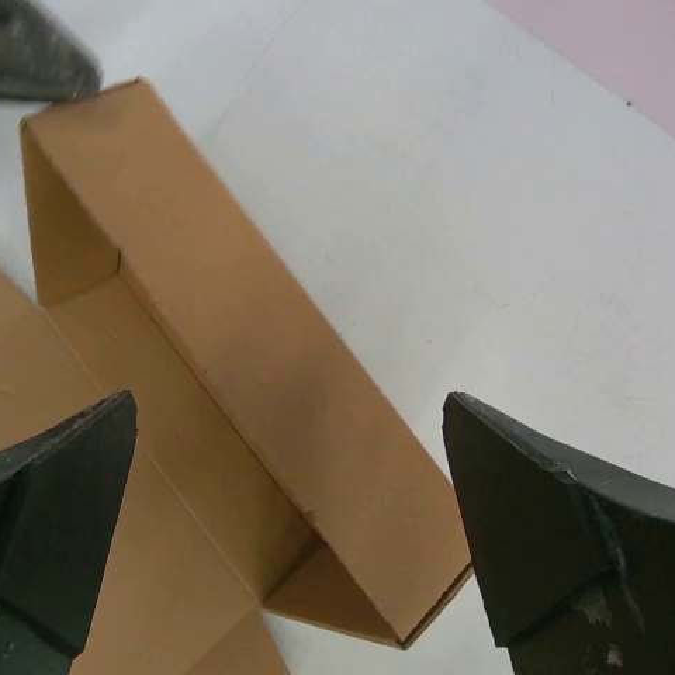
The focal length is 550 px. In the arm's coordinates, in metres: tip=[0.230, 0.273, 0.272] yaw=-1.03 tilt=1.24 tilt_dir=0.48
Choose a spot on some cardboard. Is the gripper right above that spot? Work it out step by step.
Cardboard: pixel (272, 407)
Going straight down, the gripper lands at: (257, 441)
Error right in the image ≈ 0.005 m
Error up in the image ≈ 0.014 m
Image right, in the arm's axes = (cos(yaw), sin(yaw)) = (cos(-1.03), sin(-1.03)) = (0.515, -0.857)
Image up, in the arm's axes = (-sin(yaw), cos(yaw)) = (0.857, 0.515)
Move = error right × image right + error up × image up = 0.005 × (0.515, -0.857) + 0.014 × (0.857, 0.515) = (0.015, 0.003) m
New position = tip + move = (0.230, 0.273) + (0.015, 0.003) = (0.245, 0.276) m
Distance to move = √(0.015² + 0.003²) = 0.015 m
Lined up (within 0.02 m)? 0.015 < 0.02, so yes
